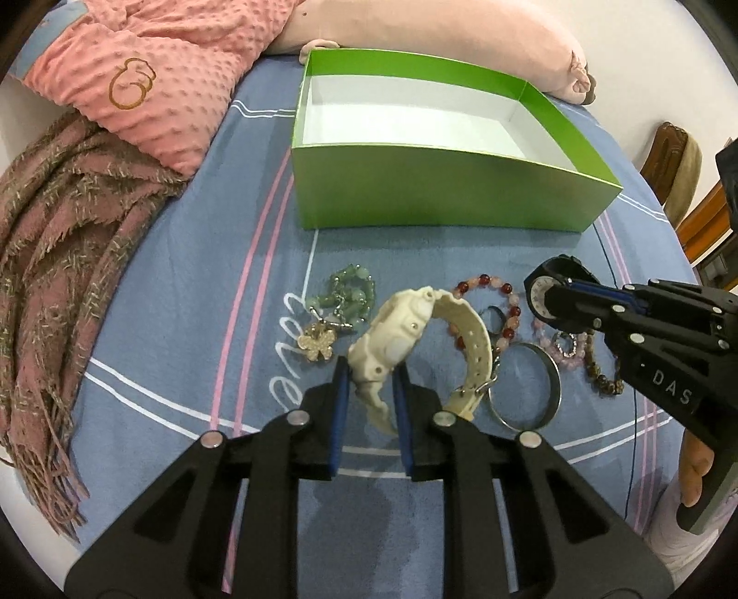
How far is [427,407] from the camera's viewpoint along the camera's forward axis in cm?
8.5

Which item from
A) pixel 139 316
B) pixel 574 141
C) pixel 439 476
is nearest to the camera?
pixel 439 476

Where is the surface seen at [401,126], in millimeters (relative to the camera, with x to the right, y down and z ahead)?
(34, -179, 265)

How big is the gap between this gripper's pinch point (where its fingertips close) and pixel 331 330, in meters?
0.033

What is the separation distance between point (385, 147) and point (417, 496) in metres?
0.190

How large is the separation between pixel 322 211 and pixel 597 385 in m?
0.244

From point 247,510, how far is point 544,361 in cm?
19.2

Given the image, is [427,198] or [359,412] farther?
[427,198]

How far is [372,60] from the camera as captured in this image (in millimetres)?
230

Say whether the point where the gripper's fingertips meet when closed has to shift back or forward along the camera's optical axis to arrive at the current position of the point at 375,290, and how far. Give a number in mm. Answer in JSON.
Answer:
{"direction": "forward", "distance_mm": 48}

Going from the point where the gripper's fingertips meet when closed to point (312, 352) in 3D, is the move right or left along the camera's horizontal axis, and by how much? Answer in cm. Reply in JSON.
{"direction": "left", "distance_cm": 3.0}

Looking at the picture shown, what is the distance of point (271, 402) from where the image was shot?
5.58 inches

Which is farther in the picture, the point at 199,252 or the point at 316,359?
the point at 199,252

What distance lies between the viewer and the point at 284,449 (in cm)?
6.2

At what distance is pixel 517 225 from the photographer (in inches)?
8.33

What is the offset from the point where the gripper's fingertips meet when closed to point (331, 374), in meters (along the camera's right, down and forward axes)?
(-0.021, 0.010, 0.022)

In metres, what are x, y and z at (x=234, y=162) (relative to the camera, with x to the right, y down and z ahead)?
(-0.126, -0.121, 0.222)

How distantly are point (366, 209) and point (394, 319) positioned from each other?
0.103 m

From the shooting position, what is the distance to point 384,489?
126mm

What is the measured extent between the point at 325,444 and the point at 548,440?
0.160 m

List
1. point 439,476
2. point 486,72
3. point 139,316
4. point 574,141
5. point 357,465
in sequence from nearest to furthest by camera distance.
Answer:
point 439,476, point 357,465, point 139,316, point 574,141, point 486,72

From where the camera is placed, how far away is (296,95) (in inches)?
11.39

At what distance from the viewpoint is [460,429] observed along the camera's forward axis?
0.233 feet

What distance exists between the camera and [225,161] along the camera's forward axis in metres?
0.222

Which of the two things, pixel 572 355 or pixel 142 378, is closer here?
pixel 142 378

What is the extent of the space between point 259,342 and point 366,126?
234mm

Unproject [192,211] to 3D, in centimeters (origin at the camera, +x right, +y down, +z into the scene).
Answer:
(-14.4, -6.7, 19.2)
